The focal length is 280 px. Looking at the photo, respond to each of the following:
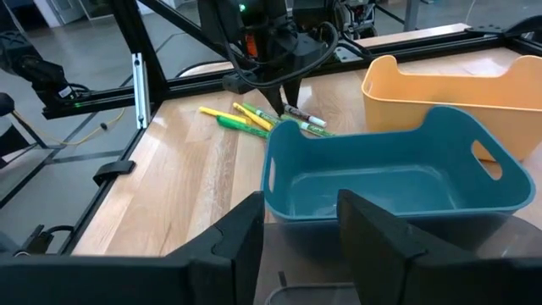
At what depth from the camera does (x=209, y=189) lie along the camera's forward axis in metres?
0.358

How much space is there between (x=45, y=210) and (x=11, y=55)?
1506mm

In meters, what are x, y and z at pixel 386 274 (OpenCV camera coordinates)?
(0.029, 0.031, 0.068)

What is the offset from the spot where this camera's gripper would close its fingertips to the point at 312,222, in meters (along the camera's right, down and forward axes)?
(0.018, 0.031, 0.088)

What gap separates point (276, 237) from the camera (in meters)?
0.214

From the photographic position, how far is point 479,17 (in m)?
2.912

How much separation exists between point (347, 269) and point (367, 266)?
6.73 inches

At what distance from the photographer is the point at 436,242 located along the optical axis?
0.210 ft

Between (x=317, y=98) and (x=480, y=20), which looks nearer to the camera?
(x=317, y=98)

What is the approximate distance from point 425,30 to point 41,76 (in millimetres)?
863

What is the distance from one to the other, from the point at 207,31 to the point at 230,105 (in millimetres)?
199

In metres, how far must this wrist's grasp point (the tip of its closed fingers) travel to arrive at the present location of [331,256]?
0.140

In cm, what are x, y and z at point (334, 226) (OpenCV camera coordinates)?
(4.6, 5.3, 19.8)

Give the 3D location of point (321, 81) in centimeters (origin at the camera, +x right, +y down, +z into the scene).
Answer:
(10.0, -14.5, 55.1)

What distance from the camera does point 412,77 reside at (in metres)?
0.406

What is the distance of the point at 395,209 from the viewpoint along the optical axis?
283 mm

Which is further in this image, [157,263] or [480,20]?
[480,20]

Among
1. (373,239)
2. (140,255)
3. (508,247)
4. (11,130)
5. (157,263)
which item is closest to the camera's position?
(157,263)

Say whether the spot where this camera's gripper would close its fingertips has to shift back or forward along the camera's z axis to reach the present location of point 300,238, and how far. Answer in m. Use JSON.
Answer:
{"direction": "forward", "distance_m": 0.103}

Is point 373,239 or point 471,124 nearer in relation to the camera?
point 373,239

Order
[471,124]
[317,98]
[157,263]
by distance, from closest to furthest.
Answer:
[157,263] → [471,124] → [317,98]

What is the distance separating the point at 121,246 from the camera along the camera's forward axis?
12.05 inches

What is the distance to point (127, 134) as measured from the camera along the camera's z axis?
85.52 inches

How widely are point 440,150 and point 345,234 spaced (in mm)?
260

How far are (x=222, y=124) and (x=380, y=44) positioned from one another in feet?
1.299

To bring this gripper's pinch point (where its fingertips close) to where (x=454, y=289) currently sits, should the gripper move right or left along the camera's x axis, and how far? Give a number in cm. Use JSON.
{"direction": "right", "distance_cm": 2.1}

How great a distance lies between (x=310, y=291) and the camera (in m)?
0.234
